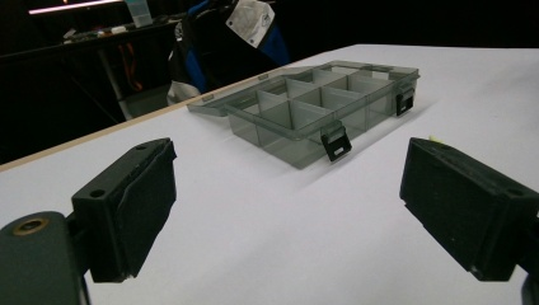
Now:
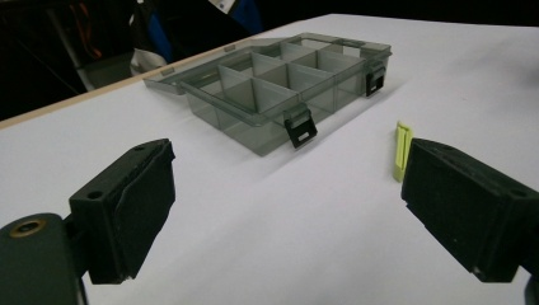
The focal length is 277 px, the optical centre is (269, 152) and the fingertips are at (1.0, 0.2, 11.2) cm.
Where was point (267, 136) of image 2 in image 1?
[305, 151]
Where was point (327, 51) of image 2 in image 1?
[357, 76]
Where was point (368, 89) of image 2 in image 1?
[398, 109]
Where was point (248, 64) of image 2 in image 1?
[283, 89]
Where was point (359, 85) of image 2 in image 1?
[389, 106]
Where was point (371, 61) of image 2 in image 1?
[401, 83]
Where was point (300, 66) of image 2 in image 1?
[333, 89]
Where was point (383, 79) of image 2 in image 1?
[412, 99]
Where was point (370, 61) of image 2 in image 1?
[399, 83]
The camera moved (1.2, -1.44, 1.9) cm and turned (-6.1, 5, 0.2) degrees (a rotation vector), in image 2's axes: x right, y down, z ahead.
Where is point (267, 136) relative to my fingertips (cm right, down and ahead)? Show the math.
Match in image 1: (305, 151)
Lens distortion: small
Without the rotation = (305, 151) rotated by (6.1, -5, -0.2) degrees = (281, 121)
Parallax in y = 121 − 136 = -15 px
Pixels from centre = 121 − 152 = -31 px
Depth = (focal length × move down − pixels from centre × move ahead) ÷ parallax = (277 × (-1.44) − (-31) × 1.9) ÷ (-15) = (-398.88 − (-58.9)) ÷ (-15) = -339.98 ÷ (-15) = 22.7 cm
Right of the camera = (x − centre x) × depth ÷ focal length = (267 − 269) × 22.7 ÷ 277 = -0.2 cm
Down from the camera = (y − centre y) × depth ÷ focal length = (136 − 152) × 22.7 ÷ 277 = -1.3 cm
Offset = (right, down, depth) − fingertips = (-0.2, -1.3, 22.7) − (1.0, 0.2, 11.2) = (-1.2, -1.5, 11.5) cm
Between the fingers? no
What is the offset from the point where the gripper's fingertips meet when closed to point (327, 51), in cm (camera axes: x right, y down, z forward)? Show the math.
Match in image 1: (357, 76)
Lens distortion: small
Without the rotation = (357, 76) rotated by (6.1, -5, -0.2) degrees = (333, 45)
Parallax in x = 333 − 327 = 6 px, too small to triangulate
Depth ≈ 30.9 cm
Right of the camera = (x − centre x) × depth ÷ focal length = (327 − 269) × 30.9 ÷ 277 = 6.5 cm
Down from the camera = (y − centre y) × depth ÷ focal length = (51 − 152) × 30.9 ÷ 277 = -11.3 cm
Offset = (right, down, depth) − fingertips = (6.5, -11.3, 30.9) − (1.0, 0.2, 11.2) = (5.5, -11.5, 19.7) cm
Between the fingers? no
